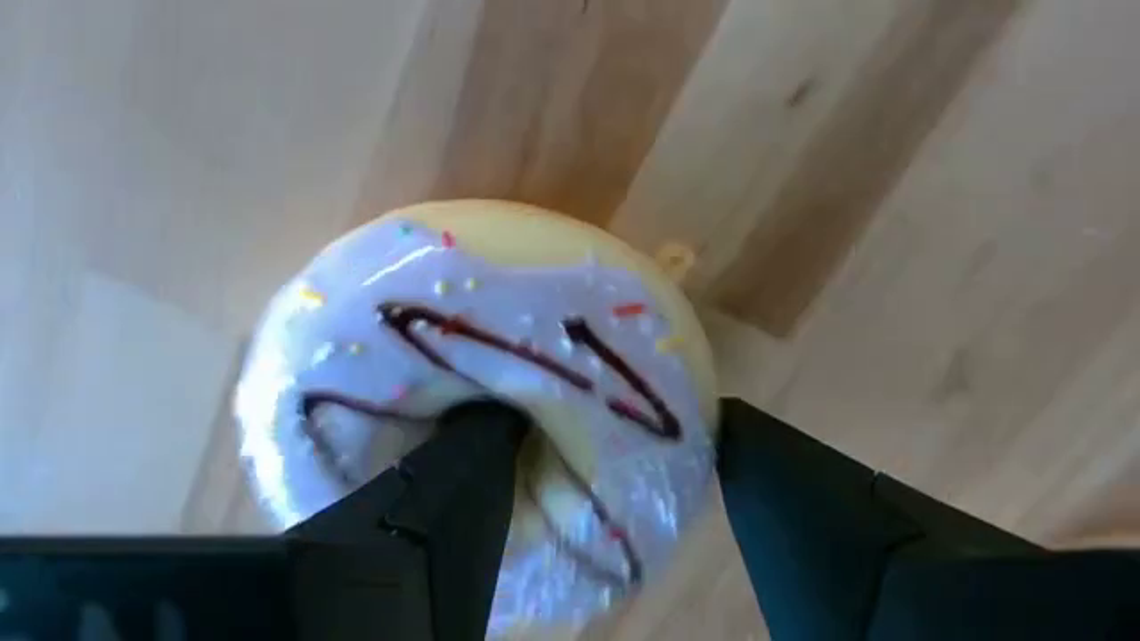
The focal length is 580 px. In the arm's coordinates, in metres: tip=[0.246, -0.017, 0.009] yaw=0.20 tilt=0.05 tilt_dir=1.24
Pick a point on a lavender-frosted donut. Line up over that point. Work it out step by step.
Lavender-frosted donut: pixel (483, 374)
Going straight down, the gripper lands at: (627, 426)
Gap right in the picture ≈ -0.024 m
Gap up in the picture ≈ 0.018 m
Picture right, in the arm's axes = (cos(yaw), sin(yaw)) = (cos(0.20), sin(0.20)) = (0.980, 0.199)
Picture up, in the arm's axes = (-sin(yaw), cos(yaw)) = (-0.199, 0.980)
Move = gap right * picture right + gap up * picture up = -0.024 * (0.980, 0.199) + 0.018 * (-0.199, 0.980) = (-0.027, 0.013) m
Goal = tip + move = (0.246, -0.017) + (-0.027, 0.013) = (0.219, -0.004) m
Length of the move = sqrt((-0.027)^2 + 0.013^2) = 0.030 m
Lined up before the move (within 0.02 m)? 0.030 >= 0.02, so no
